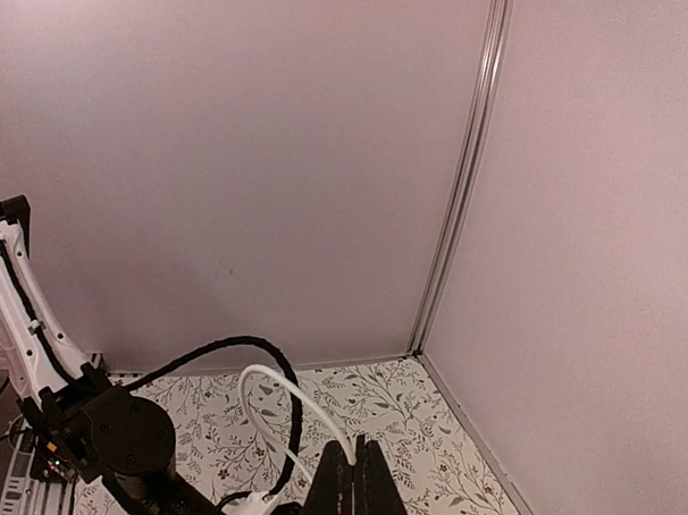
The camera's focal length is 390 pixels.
how far away is the spot at 75,495 from the camera in this shot
I need it in centimetres. Leave out the unit. 41.7
Depth of the spot at 81,329 minus depth of the spot at 538,269? I need it in centimetres. Leave out the unit. 9.2
What's the distance from my viewpoint to the spot at 259,271? I need it in centimetres. Leave out the unit. 72.6
At what distance from the camera does the spot at 430,503 appear? I need it in centimetres. Leave out the unit. 53.2
At what distance from the camera does the spot at 321,235 appear? I need it in centimetres. Leave out the unit. 72.9
Camera-to-spot at 48,324 range? I need it in centimetres. Leave out the unit. 27.0
How much distance lies between the spot at 430,503 and the spot at 81,329, point to point? I need it in centimetres. Leave out the unit. 74.1
Determine the distance from the spot at 259,271 to the spot at 48,324. I need it in centimetres. Leave out the unit. 46.8
